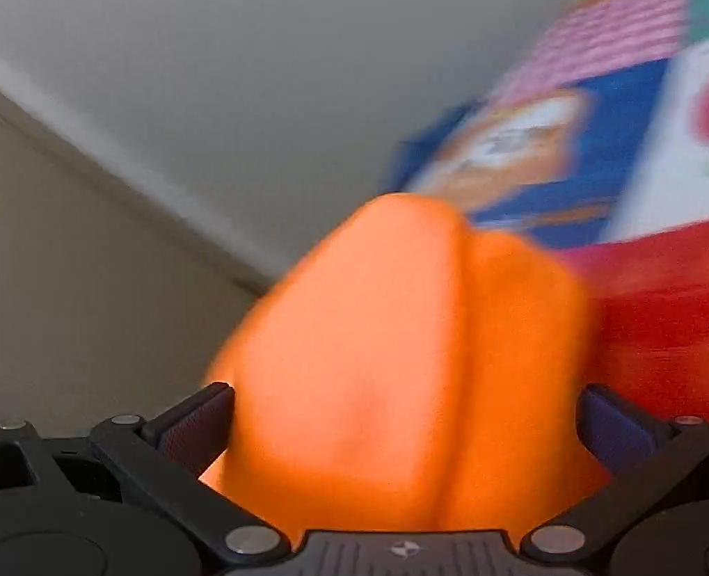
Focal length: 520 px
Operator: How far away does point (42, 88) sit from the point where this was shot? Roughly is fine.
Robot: 105 cm
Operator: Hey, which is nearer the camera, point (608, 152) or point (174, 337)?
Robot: Point (608, 152)
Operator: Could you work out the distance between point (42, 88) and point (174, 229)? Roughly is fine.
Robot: 51 cm
